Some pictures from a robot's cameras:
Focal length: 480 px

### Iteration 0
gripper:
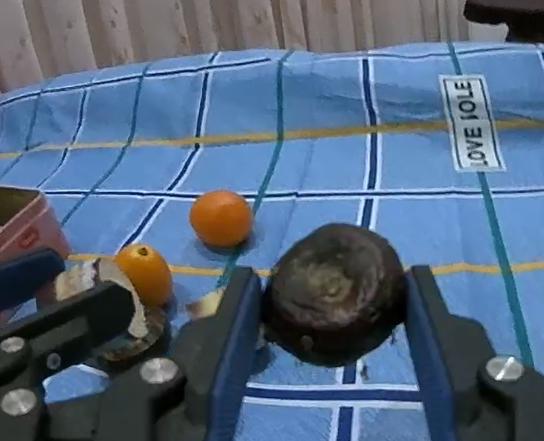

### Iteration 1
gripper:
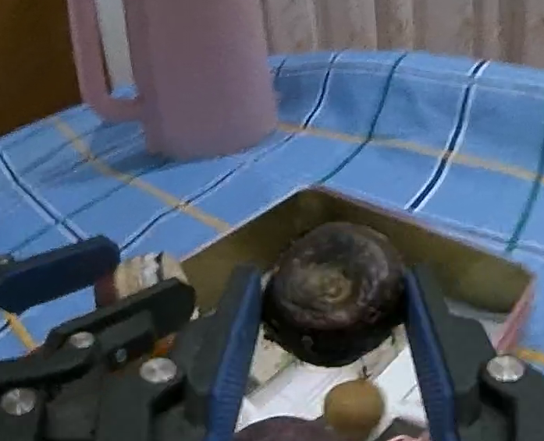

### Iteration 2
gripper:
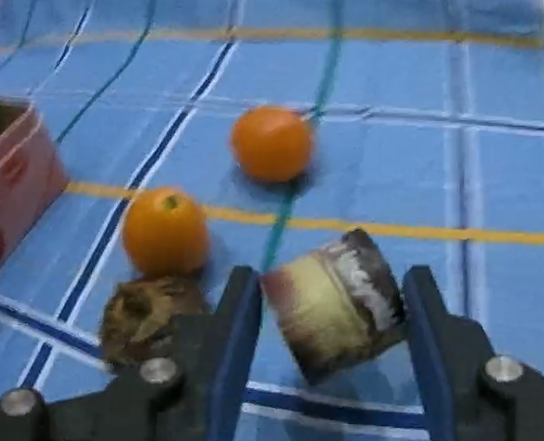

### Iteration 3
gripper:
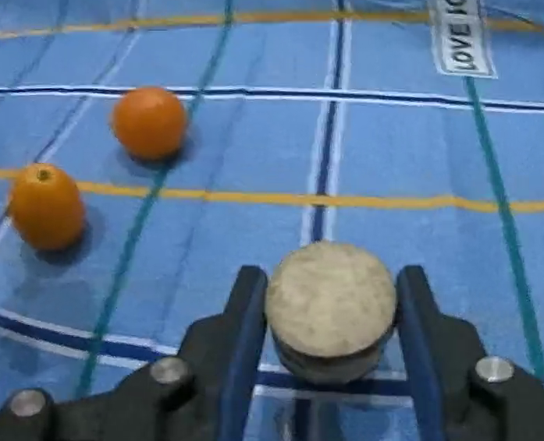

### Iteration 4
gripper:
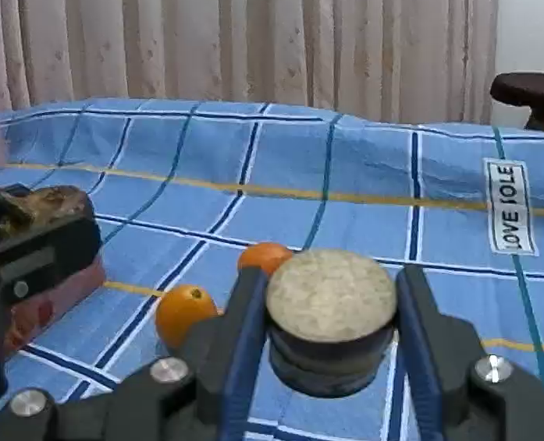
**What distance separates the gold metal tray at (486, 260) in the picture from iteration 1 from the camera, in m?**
0.209m

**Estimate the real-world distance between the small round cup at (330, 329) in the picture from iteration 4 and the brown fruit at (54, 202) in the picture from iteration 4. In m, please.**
0.110m

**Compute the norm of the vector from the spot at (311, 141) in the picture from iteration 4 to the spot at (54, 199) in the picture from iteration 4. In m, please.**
0.297m

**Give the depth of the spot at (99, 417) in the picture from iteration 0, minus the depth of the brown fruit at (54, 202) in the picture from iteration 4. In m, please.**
-0.091m

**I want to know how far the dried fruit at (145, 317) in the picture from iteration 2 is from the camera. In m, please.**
0.153m

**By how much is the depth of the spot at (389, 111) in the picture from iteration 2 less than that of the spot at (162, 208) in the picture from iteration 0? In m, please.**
0.100m

